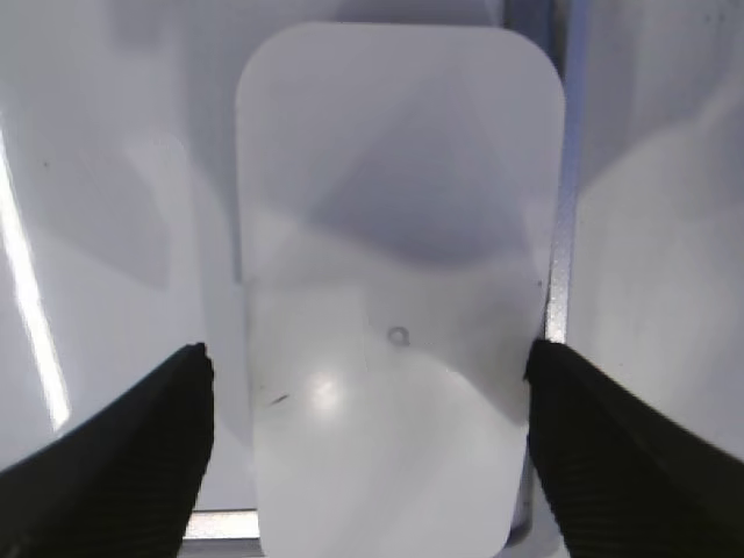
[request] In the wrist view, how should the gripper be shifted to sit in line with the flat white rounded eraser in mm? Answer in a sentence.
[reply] Shift 6 mm right and 18 mm up.
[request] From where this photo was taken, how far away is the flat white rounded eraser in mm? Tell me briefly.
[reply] Close to 118 mm.
